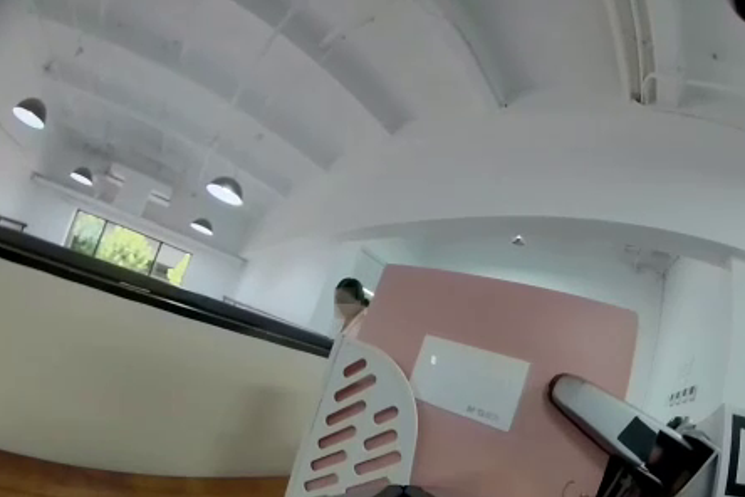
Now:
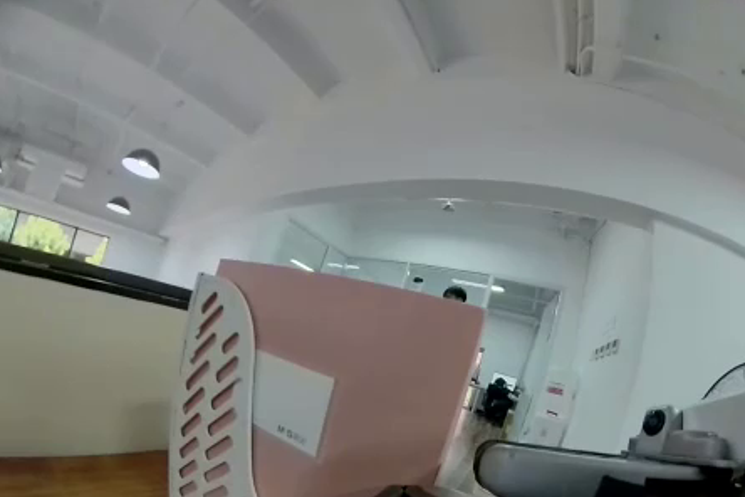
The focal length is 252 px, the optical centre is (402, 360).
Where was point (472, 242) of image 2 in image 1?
[542, 276]
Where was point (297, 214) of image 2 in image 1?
[371, 245]
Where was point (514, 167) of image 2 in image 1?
[590, 202]
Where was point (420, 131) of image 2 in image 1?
[493, 167]
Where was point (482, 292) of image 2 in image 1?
hidden
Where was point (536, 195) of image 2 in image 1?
[612, 231]
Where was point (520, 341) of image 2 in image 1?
hidden
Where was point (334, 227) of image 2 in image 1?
[405, 258]
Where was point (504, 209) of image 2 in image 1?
[574, 241]
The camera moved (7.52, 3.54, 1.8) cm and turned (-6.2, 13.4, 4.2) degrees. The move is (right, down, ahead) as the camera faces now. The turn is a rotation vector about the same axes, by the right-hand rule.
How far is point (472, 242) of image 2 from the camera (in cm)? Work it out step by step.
Match in image 1: (542, 276)
Lens distortion: too large to triangulate
Depth by eye ≈ 313.3 cm
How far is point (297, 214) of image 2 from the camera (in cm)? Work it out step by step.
Match in image 1: (371, 245)
Lens distortion: too large to triangulate
Depth by eye ≈ 295.0 cm
